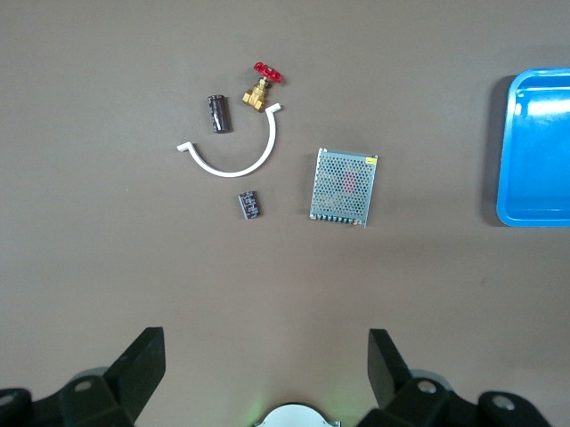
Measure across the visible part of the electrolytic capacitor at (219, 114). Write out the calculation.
True size ≈ 6.5 cm
Edges: (216, 95), (223, 133)
Size in pixels = √((223 - 216)² + (133 - 95)²) = 39 px
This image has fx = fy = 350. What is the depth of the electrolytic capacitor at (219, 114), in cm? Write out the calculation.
Distance from the camera = focal length × true size / size in pixels = 350 × 6.5 / 39 = 58.3 cm
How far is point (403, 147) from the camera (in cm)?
62.1
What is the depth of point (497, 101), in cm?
59.9
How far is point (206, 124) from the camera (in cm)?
62.9
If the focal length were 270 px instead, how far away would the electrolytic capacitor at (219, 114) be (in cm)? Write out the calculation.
Distance from the camera = focal length × true size / size in pixels = 270 × 6.5 / 39 = 45.0 cm
